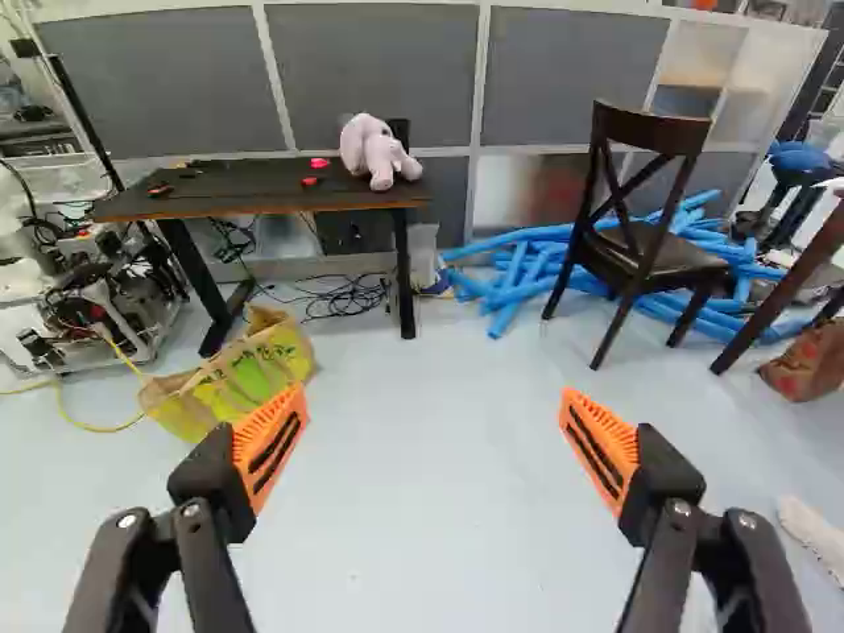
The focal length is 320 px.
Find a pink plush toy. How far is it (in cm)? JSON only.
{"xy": [379, 152], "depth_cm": 105.2}
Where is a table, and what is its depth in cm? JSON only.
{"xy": [251, 198], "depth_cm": 102.7}
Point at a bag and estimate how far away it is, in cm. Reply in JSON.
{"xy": [224, 389], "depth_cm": 99.3}
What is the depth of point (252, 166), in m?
1.282
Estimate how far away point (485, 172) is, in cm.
160.1
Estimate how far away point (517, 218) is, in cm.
178.7
